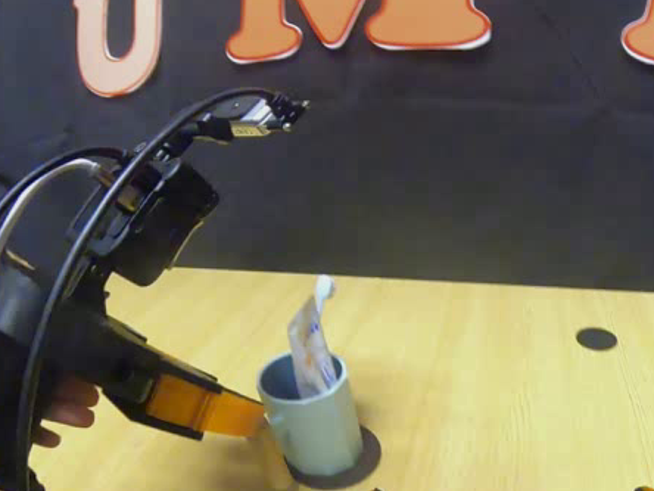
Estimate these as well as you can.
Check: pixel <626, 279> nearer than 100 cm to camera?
yes
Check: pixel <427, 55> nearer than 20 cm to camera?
no
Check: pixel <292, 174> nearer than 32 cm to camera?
no
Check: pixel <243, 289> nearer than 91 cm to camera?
yes
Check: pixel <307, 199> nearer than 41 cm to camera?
no
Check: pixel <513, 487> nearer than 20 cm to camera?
no
